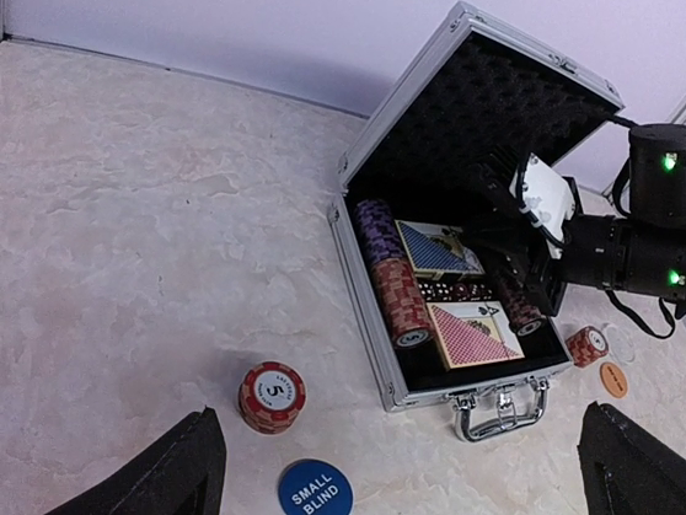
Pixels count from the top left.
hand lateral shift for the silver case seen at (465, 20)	right: 2 in
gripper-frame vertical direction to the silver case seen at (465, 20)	up
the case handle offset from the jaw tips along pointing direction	7 in
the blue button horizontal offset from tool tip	left: 2 in
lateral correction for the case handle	right: 4 in
